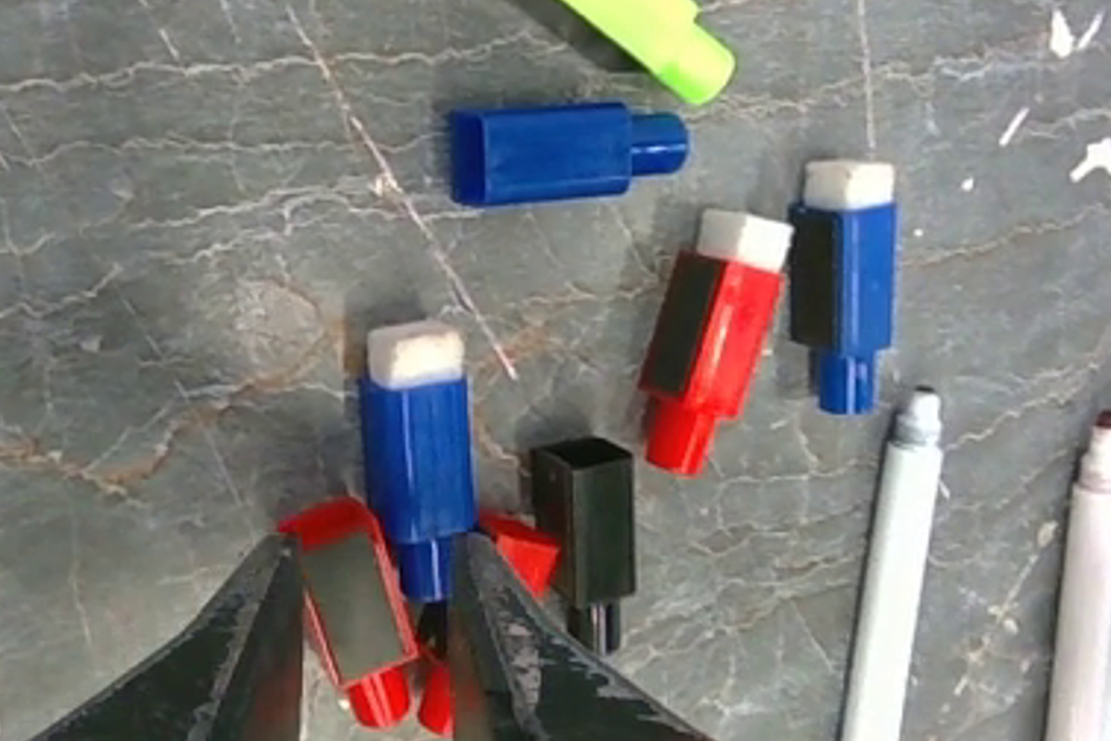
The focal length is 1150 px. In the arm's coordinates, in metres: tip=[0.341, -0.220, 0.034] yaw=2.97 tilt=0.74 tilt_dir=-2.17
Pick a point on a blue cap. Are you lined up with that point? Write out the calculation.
Blue cap: at (512, 151)
Going straight down, the gripper lands at: (349, 539)
Gap right in the picture: about 0.023 m
Gap up in the picture: about 0.052 m
Picture right, in the arm's axes = (cos(yaw), sin(yaw)) = (cos(2.97), sin(2.97)) = (-0.985, 0.171)
Picture up, in the arm's axes = (-sin(yaw), cos(yaw)) = (-0.171, -0.985)
Move = gap right * picture right + gap up * picture up = 0.023 * (-0.985, 0.171) + 0.052 * (-0.171, -0.985) = (-0.032, -0.047) m
Goal = tip + move = (0.341, -0.220) + (-0.032, -0.047) = (0.309, -0.267) m
Distance to move = sqrt((-0.032)^2 + (-0.047)^2) = 0.057 m
Lined up (within 0.02 m)? 0.057 >= 0.02, so no
